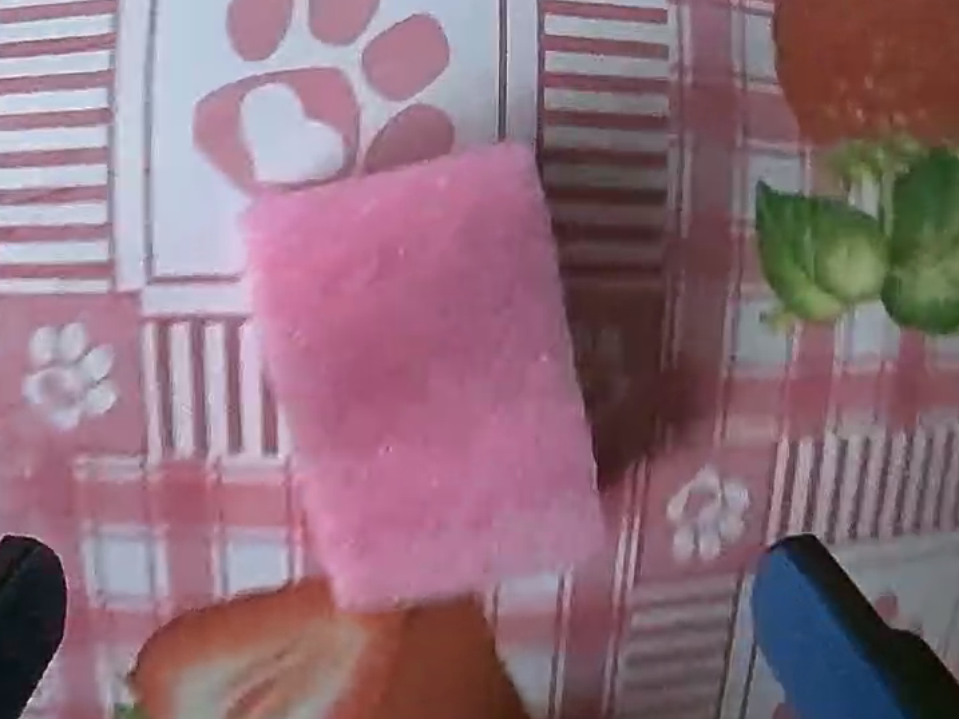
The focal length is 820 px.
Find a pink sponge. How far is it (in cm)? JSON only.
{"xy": [401, 294], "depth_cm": 11.9}
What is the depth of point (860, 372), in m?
0.15
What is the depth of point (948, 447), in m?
0.15
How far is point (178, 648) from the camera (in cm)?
14.8
